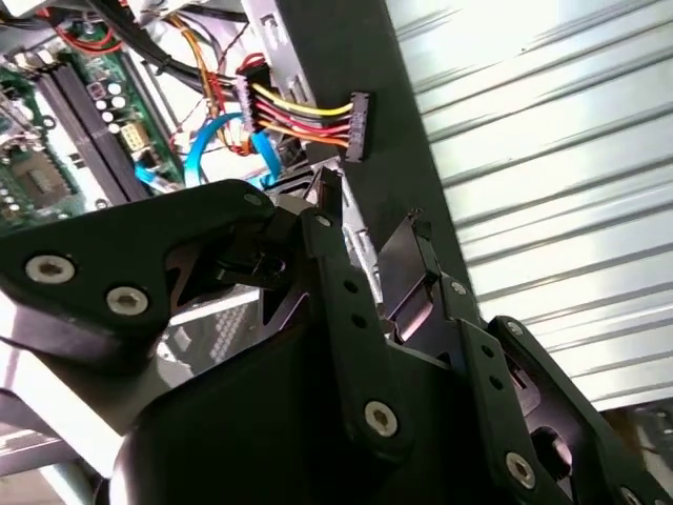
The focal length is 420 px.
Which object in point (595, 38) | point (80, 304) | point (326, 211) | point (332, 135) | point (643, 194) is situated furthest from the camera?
point (643, 194)

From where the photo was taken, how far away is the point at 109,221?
0.261ft

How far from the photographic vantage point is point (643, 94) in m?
0.31

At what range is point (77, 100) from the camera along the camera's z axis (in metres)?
0.32

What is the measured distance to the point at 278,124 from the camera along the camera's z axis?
0.16 meters

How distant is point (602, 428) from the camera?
9.1 cm

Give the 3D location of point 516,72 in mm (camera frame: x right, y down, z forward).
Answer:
(135, -133, 307)

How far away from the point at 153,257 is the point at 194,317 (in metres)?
0.21

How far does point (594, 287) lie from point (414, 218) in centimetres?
31.3

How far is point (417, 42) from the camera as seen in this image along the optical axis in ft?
1.00

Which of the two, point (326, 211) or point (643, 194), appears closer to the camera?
point (326, 211)

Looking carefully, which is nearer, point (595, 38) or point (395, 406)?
point (395, 406)

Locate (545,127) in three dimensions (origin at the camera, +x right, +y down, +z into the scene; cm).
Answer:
(16.4, -9.6, 32.2)

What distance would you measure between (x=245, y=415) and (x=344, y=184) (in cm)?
12.8

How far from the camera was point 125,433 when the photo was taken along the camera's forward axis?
57 mm

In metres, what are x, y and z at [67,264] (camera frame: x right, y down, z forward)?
(-0.044, 0.002, 0.067)

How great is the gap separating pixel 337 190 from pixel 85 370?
97 mm

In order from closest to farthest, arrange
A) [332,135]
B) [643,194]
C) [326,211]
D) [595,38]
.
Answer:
[326,211] → [332,135] → [595,38] → [643,194]

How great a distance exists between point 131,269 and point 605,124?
360 millimetres

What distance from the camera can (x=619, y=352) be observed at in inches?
15.96

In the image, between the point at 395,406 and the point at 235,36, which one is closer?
the point at 395,406

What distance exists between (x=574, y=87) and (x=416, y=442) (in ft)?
1.08

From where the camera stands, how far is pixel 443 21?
297 millimetres
